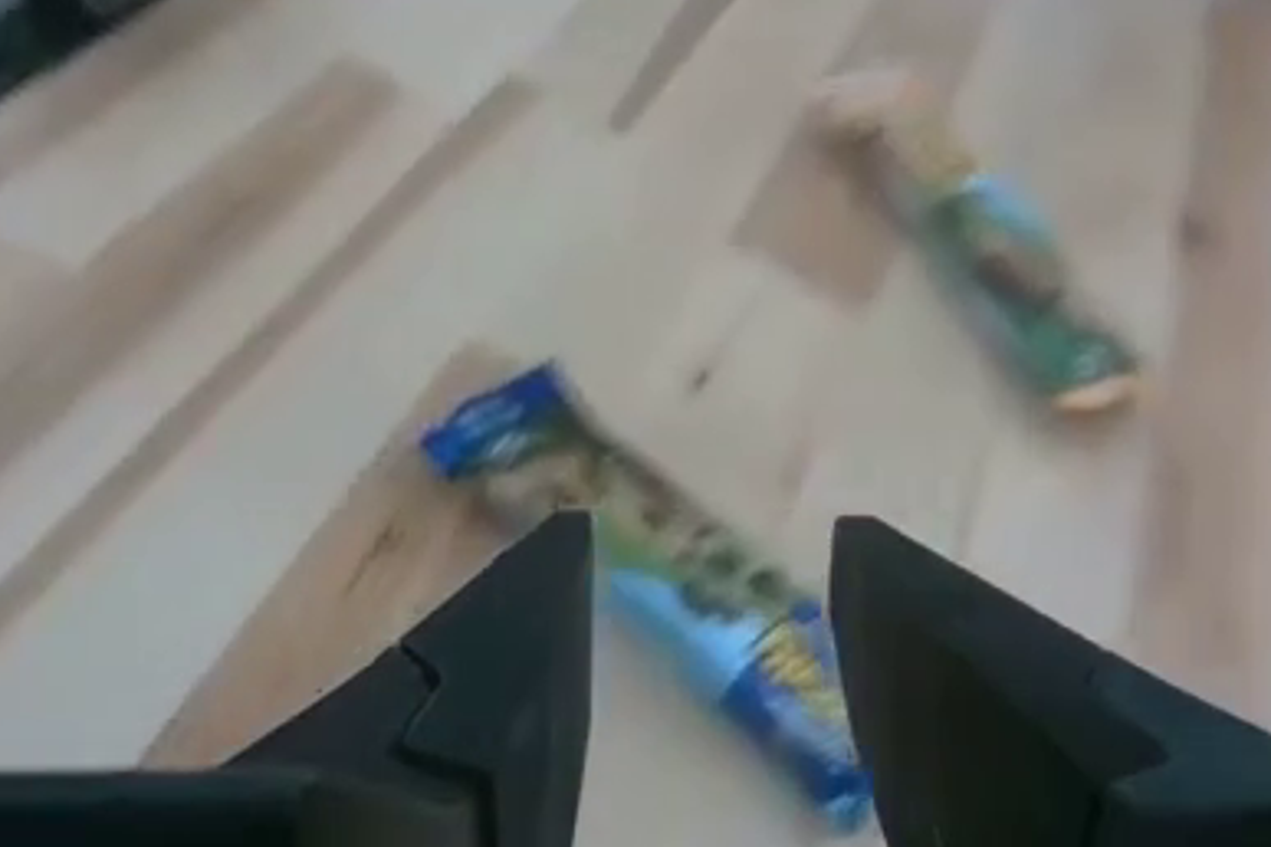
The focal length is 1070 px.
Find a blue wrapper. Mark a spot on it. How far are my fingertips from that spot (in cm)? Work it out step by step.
Where the fingertips would meet: at (717, 556), depth ≈ 10.9 cm
Blue wrapper: at (688, 582), depth ≈ 22.4 cm
Ahead = object depth - fingertip depth = 22.4 - 10.9 = 11.5 cm
Right of the fingertips ≈ 0.5 cm
Down from the fingertips ≈ 2.5 cm
Distance = √(ahead² + right² + down²) = √(11.5² + 0.5² + 2.5²) = 11.8 cm
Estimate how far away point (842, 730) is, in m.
0.213
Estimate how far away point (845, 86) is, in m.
0.371
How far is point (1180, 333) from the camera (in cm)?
33.8
